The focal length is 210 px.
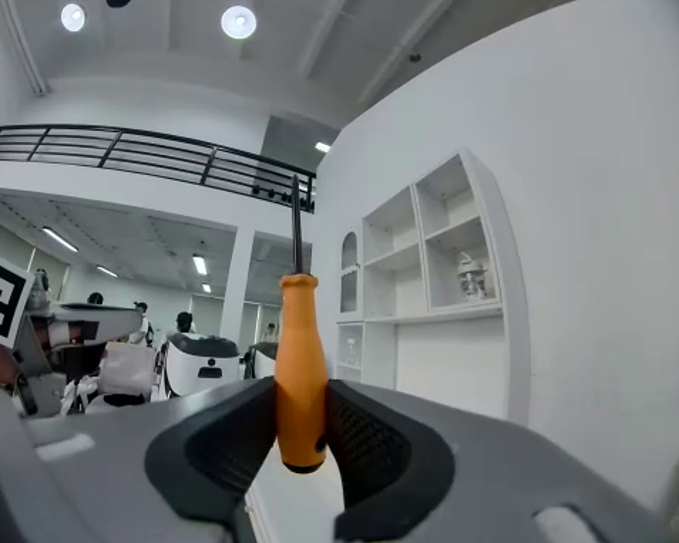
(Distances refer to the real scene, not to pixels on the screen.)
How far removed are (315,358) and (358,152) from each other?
227.6cm

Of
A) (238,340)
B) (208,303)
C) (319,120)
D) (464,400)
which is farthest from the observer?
(208,303)

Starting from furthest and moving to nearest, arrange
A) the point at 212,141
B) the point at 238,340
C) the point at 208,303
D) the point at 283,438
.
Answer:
the point at 208,303, the point at 212,141, the point at 238,340, the point at 283,438

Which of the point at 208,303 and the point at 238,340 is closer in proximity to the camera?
the point at 238,340

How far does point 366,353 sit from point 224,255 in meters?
3.296

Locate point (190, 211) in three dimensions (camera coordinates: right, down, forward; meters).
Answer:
(-1.633, -0.694, 1.978)

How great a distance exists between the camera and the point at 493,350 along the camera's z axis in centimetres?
75.6

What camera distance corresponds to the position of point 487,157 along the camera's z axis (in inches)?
34.56

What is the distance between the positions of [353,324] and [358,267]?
326mm

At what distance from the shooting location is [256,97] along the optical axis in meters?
2.870

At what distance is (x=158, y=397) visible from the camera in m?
1.040

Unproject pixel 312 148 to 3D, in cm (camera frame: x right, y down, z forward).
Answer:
(-51.3, -266.6, 426.1)

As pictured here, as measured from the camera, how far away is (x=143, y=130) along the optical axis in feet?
6.297

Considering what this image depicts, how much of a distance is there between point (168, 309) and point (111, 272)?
2029 mm

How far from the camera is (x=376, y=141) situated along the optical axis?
1.736 metres

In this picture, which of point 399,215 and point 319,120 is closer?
point 399,215

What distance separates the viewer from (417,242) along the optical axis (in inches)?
36.19

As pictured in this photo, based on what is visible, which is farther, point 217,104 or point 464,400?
point 217,104

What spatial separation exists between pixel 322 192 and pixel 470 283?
2.350 metres

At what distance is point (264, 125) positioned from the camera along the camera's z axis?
313.2 centimetres

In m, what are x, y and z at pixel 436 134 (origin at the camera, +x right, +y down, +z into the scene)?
(0.613, -0.826, 1.165)

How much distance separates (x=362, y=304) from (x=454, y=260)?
50.8 centimetres

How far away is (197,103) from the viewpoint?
8.346 ft
